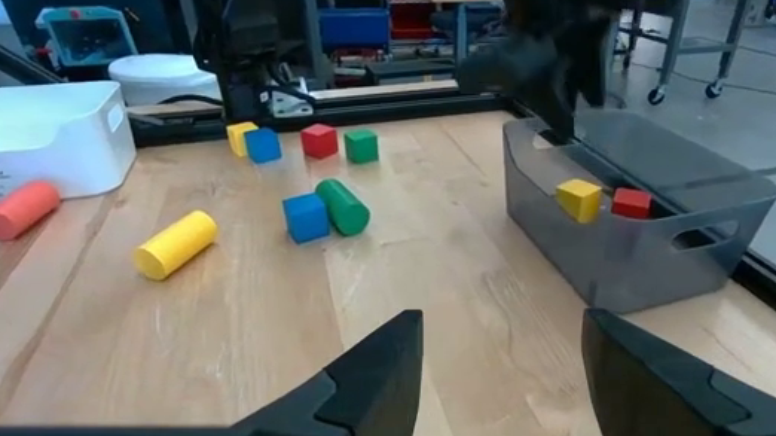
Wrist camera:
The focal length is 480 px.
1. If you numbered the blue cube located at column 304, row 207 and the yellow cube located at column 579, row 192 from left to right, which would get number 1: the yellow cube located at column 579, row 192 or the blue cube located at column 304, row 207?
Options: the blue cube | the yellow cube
the blue cube
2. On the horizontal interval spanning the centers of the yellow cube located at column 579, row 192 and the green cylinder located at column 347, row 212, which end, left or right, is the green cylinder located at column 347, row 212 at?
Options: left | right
left
